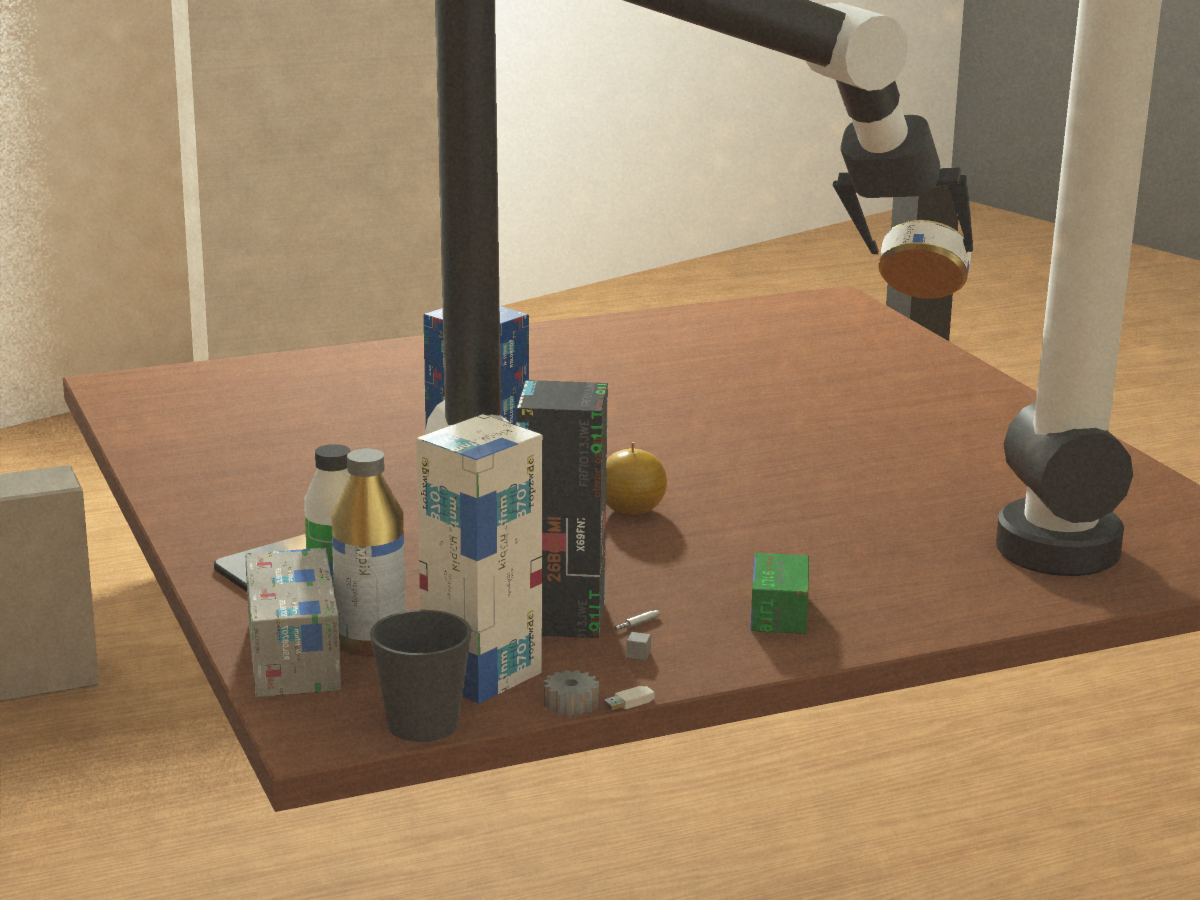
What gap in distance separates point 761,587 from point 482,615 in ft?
0.888

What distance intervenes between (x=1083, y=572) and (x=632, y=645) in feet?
1.470

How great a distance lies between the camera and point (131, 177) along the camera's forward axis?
13.516 ft

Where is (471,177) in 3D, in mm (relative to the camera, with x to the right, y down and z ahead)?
(-106, -224, 1733)

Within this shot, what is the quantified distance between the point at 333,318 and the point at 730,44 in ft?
6.775

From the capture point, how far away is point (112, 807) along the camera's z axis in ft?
9.188

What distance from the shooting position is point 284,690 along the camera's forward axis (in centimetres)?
169.3

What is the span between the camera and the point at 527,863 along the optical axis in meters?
2.687

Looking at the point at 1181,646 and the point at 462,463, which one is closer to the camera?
the point at 462,463

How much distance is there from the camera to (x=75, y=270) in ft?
13.440

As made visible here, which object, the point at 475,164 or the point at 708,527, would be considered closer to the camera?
the point at 475,164

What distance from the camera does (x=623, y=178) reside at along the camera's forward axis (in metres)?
4.994

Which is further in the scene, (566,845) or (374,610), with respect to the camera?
(566,845)

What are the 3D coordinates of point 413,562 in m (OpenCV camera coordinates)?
(-0.171, 0.103, 1.935)

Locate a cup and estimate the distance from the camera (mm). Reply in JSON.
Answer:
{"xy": [421, 671], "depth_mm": 1595}

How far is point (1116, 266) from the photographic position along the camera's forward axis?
1.844 meters

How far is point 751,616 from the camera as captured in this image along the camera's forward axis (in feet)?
5.929

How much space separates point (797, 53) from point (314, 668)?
64.6 cm
